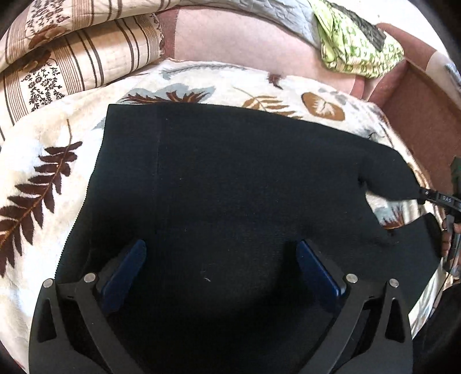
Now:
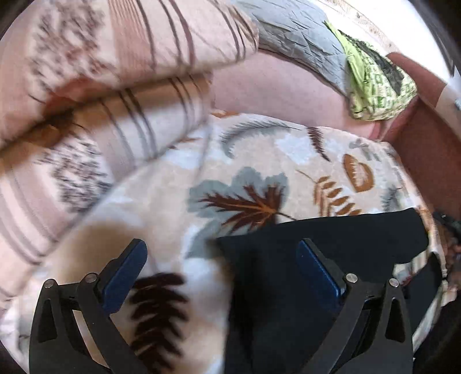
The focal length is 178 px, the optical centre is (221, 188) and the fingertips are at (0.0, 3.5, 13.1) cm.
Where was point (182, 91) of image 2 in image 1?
[129, 35]
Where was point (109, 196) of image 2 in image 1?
[59, 100]
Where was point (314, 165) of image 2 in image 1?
[258, 88]
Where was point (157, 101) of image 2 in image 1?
[107, 41]
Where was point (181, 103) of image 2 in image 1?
[127, 43]
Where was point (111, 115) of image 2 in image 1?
[72, 52]
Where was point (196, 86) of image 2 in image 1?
[143, 32]
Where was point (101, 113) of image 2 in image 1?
[66, 51]
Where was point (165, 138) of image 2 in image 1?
[112, 67]
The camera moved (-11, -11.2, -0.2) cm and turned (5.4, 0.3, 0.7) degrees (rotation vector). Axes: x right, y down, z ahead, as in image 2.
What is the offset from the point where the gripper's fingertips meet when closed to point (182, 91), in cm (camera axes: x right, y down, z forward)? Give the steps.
In image 1: (129, 35)
Lens distortion: too large to triangulate
Estimated depth ≈ 21.3 cm
Right of the camera ≈ -5.2 cm
Down from the camera ≈ -13.2 cm
Offset = (right, down, depth) − fingertips = (-5.2, -13.2, 21.3) − (0.0, 3.5, 13.1) = (-5.2, -16.7, 8.2) cm
If I closed now, would that point be between the fingertips? no
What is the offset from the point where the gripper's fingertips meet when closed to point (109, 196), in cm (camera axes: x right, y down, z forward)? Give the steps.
In image 1: (59, 100)
Lens distortion: too large to triangulate
Estimated depth ≈ 15.2 cm
Right of the camera ≈ -11.1 cm
Down from the camera ≈ 0.8 cm
Offset = (right, down, depth) − fingertips = (-11.1, 0.8, 15.2) − (0.0, 3.5, 13.1) = (-11.1, -2.7, 2.1) cm
If I closed now, would that point be between the fingertips? no
